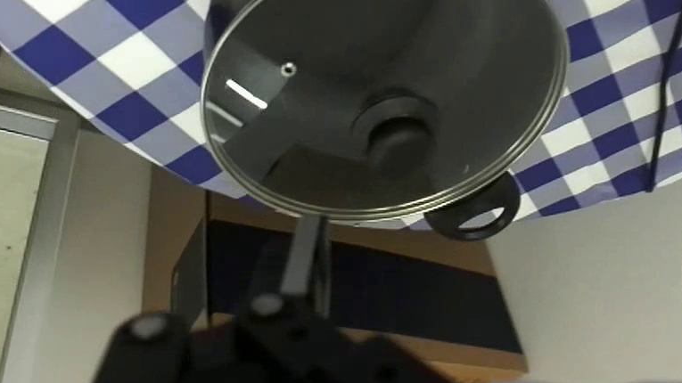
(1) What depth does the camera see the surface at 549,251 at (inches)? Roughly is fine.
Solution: 41 in
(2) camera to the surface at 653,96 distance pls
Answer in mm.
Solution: 618 mm
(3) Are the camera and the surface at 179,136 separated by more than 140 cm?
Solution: no
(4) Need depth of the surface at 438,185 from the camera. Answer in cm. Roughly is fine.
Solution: 52 cm
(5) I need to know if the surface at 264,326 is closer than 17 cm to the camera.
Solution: yes
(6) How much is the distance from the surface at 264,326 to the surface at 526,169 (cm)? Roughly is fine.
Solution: 61 cm
